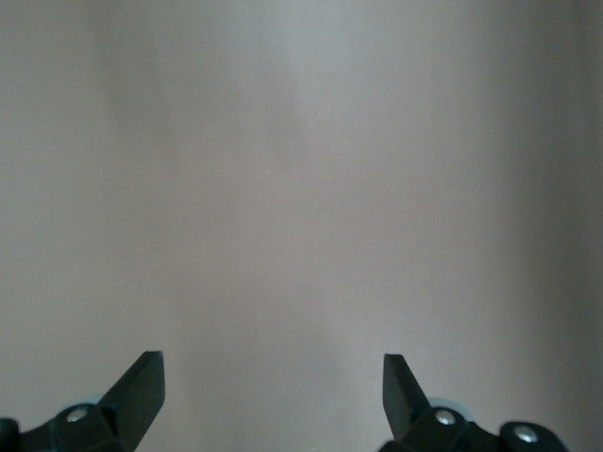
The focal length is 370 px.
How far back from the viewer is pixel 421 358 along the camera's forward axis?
1.173 ft

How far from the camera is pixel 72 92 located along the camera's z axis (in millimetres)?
338

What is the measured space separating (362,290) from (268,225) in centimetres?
10.7

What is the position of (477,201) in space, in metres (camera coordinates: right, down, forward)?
(0.162, -0.022, 0.343)

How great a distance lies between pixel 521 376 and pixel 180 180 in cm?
37.5

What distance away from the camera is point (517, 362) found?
35.7 centimetres

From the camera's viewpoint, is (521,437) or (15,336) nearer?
(521,437)

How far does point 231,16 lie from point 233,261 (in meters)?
0.221

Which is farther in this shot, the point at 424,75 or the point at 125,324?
the point at 125,324

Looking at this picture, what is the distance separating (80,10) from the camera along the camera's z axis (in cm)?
33.1

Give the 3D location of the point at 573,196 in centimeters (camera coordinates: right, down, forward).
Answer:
(25.0, -2.7, 34.0)

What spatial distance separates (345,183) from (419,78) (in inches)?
4.50

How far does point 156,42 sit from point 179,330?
10.48 inches

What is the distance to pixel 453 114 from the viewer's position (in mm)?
335

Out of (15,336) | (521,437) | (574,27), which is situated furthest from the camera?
(15,336)

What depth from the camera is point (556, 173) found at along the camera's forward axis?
33.9 centimetres

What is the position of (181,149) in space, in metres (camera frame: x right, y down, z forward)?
(-0.110, -0.070, 0.341)

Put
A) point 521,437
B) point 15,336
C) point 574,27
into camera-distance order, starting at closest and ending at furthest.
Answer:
point 521,437 < point 574,27 < point 15,336

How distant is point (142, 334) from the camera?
0.358 metres

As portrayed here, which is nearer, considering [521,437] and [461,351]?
[521,437]

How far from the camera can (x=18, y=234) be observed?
350 millimetres

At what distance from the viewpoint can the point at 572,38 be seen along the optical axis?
327 mm

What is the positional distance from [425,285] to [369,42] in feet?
0.748
